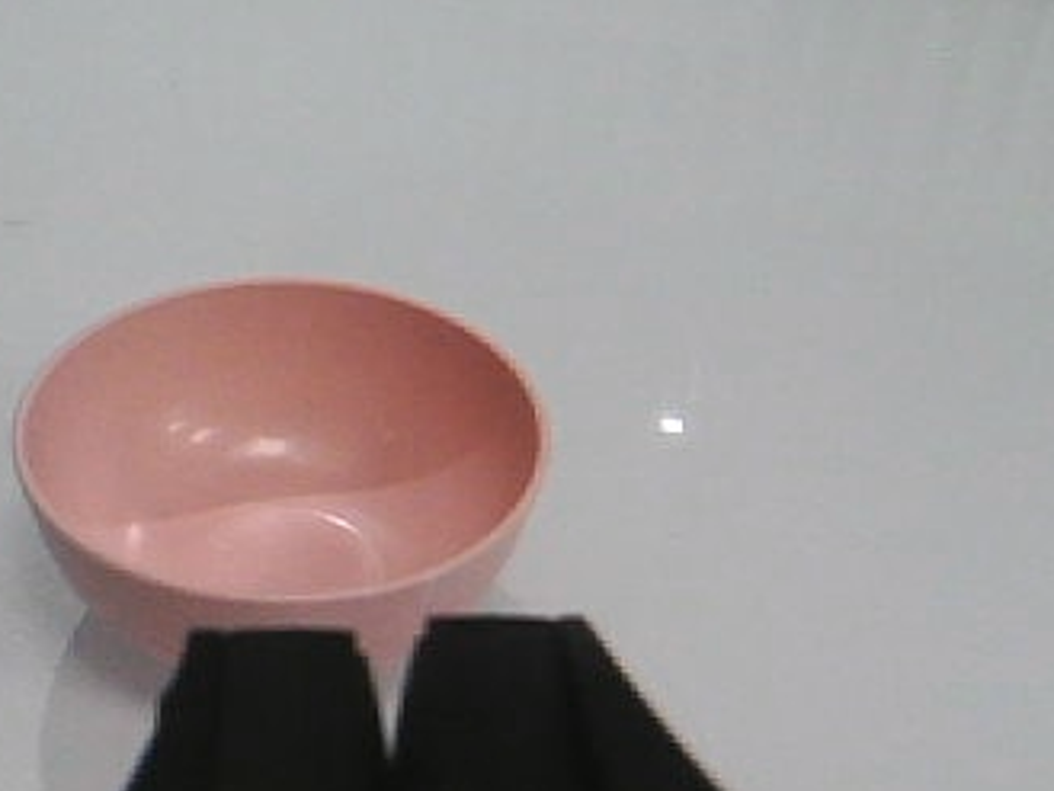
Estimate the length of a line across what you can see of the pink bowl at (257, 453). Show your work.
Real span ≈ 12.9 cm
Opposite edges: (16, 465), (539, 473)
Span in the image = √((539 − 16)² + (473 − 465)²) = 523 px
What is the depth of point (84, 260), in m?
0.575
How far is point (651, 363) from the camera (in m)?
0.533
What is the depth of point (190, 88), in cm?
70.3
